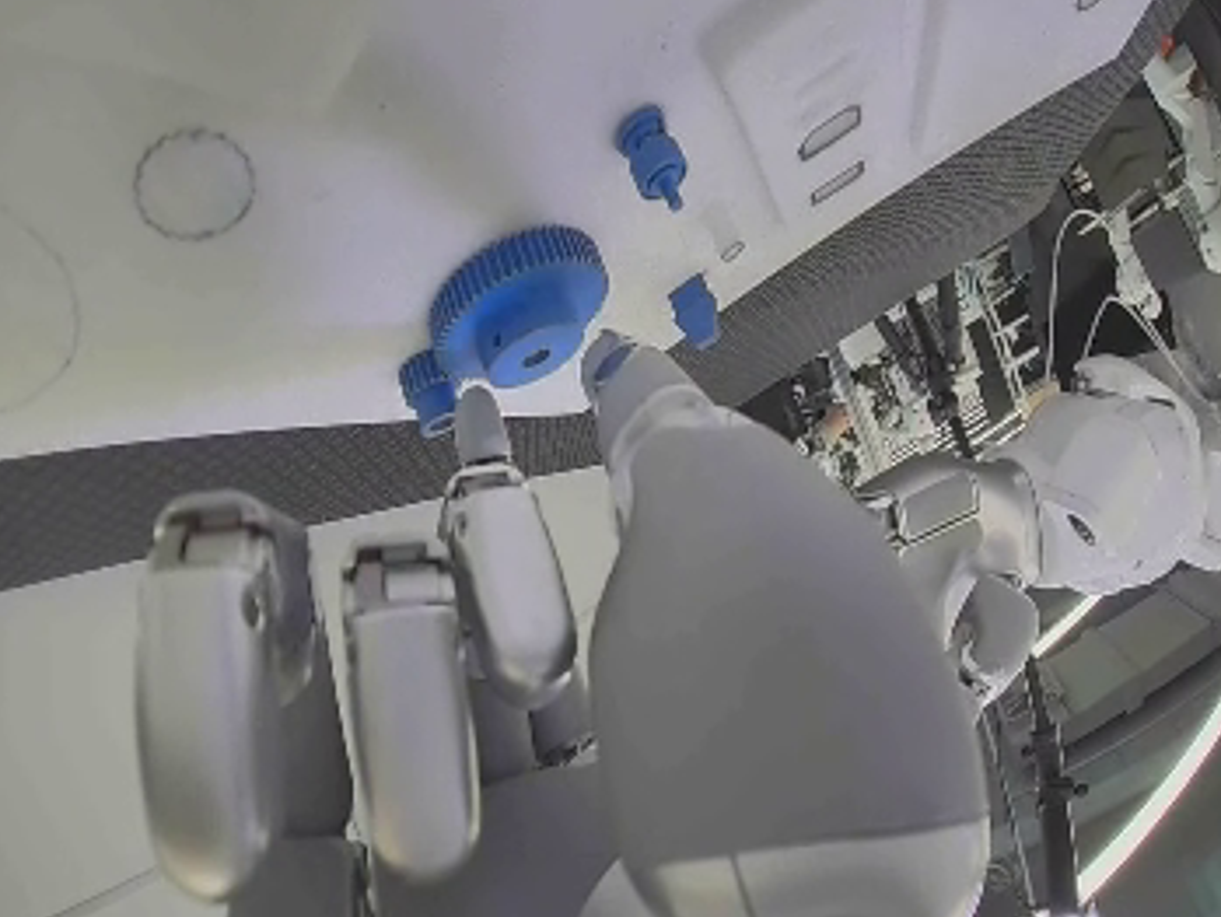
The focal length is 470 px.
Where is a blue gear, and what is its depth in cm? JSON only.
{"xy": [509, 316], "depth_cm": 14.0}
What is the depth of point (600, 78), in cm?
9.2
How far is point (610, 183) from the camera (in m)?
0.128
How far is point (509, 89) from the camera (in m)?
0.084
